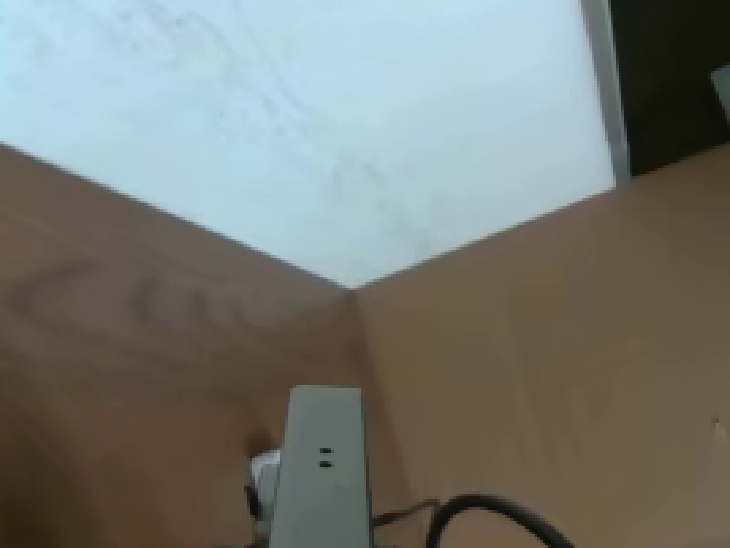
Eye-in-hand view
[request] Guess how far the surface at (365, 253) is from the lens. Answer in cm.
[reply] 103.1 cm
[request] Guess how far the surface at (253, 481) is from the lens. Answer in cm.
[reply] 68.6 cm
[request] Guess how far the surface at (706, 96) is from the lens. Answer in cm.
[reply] 106.4 cm
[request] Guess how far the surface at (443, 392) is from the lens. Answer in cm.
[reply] 110.9 cm
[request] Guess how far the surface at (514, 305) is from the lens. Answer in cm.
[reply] 109.6 cm
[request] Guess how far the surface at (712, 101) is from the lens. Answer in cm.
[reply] 106.1 cm
